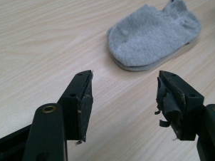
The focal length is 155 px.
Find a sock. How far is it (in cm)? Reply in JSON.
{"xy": [154, 34], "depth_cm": 21.7}
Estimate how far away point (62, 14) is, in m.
0.23
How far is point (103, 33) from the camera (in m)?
0.22
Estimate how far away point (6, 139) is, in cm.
6.2
